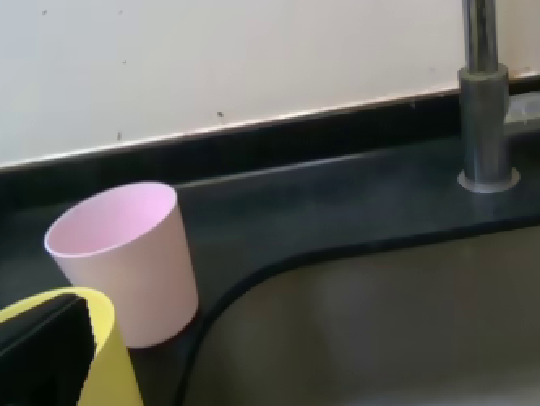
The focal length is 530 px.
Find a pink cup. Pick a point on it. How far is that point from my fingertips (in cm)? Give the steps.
Where the fingertips would meet: at (349, 338), depth ≈ 9.7 cm
Pink cup: at (114, 216), depth ≈ 34.2 cm
Ahead = object depth - fingertip depth = 34.2 - 9.7 = 24.5 cm
Right of the fingertips ≈ -15.1 cm
Down from the fingertips ≈ 0.9 cm
Total distance = √(ahead² + right² + down²) = √(24.5² + (-15.1)² + 0.9²) = 28.8 cm
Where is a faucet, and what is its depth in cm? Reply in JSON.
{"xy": [500, 117], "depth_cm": 40.9}
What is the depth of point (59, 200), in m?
0.511
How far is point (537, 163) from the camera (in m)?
0.459
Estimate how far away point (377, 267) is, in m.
0.399
